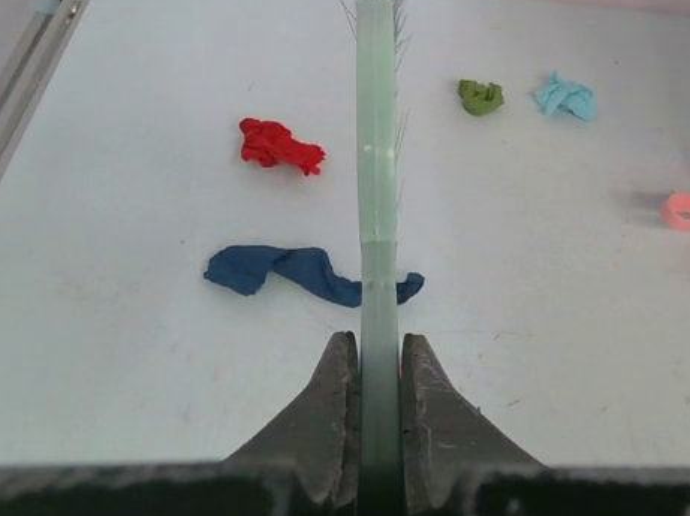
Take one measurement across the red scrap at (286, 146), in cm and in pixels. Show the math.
Actual size ≈ 6.2 cm
Opposite edges: (244, 139), (324, 154)
Apparent size = sqrt((324 - 244)^2 + (154 - 139)^2) = 81 px
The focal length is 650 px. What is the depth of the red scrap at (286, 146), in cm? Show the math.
Distance = focal length * actual size / apparent size = 650 * 6.2 / 81 = 49.8 cm
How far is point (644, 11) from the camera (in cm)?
66.6
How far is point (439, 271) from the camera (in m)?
0.47
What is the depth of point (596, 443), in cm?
40.6
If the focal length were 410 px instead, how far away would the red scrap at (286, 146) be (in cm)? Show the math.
Distance = focal length * actual size / apparent size = 410 * 6.2 / 81 = 31.4 cm
